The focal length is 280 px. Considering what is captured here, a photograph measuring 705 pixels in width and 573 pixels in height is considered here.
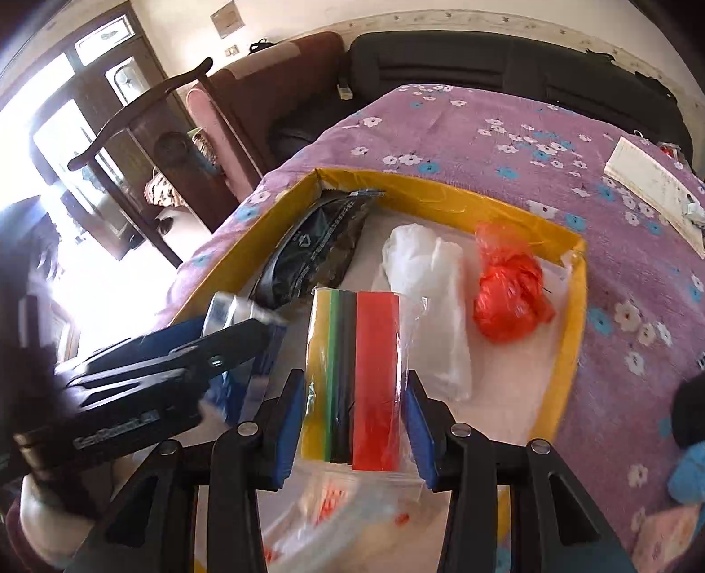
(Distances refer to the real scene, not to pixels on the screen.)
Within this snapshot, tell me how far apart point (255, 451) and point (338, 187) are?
0.732 ft

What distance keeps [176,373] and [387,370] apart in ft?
0.278

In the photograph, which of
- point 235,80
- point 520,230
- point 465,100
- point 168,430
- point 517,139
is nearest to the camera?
point 168,430

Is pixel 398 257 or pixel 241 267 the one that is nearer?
pixel 398 257

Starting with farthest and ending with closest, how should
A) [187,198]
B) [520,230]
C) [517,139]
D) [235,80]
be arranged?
[235,80]
[187,198]
[517,139]
[520,230]

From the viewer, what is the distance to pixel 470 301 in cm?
16.4

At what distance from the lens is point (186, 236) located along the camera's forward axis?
1.825 metres

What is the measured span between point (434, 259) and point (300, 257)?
3.50 inches

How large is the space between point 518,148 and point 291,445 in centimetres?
37.3

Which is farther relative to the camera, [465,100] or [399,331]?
[465,100]

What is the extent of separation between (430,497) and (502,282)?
0.399 feet

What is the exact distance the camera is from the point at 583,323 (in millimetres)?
104

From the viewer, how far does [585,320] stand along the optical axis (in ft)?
0.460

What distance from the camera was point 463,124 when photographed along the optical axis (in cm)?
32.3

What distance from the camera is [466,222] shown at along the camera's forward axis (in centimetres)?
19.6

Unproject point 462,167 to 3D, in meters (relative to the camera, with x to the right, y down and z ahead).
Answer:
(0.117, -0.130, 0.260)

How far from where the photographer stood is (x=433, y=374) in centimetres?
13.7

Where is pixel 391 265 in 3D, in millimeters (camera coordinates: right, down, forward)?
(25, -13, 173)

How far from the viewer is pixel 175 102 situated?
206.0cm

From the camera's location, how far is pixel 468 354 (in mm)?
137

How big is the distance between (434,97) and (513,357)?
1.549ft

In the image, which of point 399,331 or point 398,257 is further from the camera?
point 398,257

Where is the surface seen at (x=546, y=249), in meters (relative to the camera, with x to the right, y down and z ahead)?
(0.139, -0.029, 0.161)
